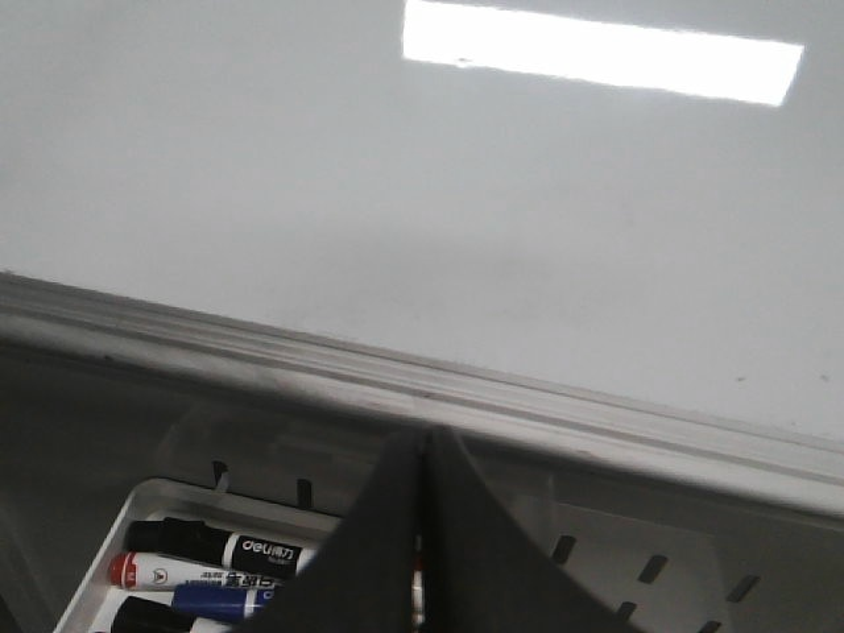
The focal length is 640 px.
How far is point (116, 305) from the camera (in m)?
0.197
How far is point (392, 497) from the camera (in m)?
0.089
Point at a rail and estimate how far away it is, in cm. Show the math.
Location: (435, 376)
Endpoints: (417, 417), (429, 359)
Size in the image = sqrt((429 - 417)^2 + (417 - 359)^2) = 59 px
Physical size ≈ 1.7 cm
Depth = focal length * physical size / size in the image = 640 * 1.7 / 59 = 18.4 cm
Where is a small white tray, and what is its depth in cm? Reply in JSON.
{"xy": [160, 507], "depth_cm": 30.6}
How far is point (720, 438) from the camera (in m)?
0.178
